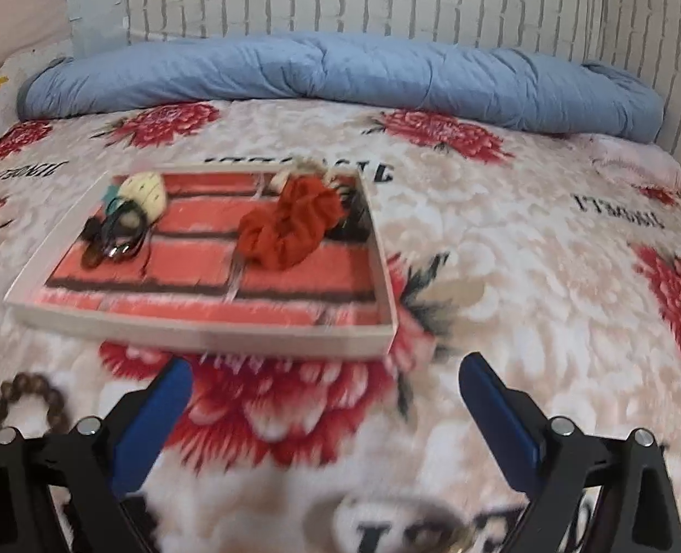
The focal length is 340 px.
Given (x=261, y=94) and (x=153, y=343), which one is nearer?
(x=153, y=343)

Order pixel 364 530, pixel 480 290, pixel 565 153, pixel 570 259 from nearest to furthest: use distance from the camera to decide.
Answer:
pixel 364 530
pixel 480 290
pixel 570 259
pixel 565 153

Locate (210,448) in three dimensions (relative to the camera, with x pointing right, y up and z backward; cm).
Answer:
(-7.8, -10.8, -17.8)

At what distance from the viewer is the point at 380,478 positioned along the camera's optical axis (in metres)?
0.176

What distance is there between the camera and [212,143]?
1.622 ft

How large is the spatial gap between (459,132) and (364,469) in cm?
63.2

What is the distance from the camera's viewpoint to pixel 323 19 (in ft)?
2.891

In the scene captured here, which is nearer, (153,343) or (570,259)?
(153,343)

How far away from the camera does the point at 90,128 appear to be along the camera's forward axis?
0.579m

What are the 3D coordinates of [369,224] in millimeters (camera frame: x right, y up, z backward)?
(27, 48, -312)

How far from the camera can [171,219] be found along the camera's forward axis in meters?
0.333

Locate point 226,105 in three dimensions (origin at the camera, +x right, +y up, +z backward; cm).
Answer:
(-25.5, 38.5, -66.1)

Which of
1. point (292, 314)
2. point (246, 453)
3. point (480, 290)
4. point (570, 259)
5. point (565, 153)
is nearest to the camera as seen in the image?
point (246, 453)

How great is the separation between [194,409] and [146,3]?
53.88 inches

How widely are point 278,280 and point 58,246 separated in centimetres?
24.6

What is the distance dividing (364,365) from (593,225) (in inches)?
16.52

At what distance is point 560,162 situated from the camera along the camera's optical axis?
58.2cm

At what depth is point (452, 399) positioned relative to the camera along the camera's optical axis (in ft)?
0.719

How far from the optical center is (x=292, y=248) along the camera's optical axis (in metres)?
0.280

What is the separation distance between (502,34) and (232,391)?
1308 mm

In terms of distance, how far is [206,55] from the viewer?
25.11 inches

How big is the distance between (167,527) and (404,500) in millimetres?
139

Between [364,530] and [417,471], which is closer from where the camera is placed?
[364,530]
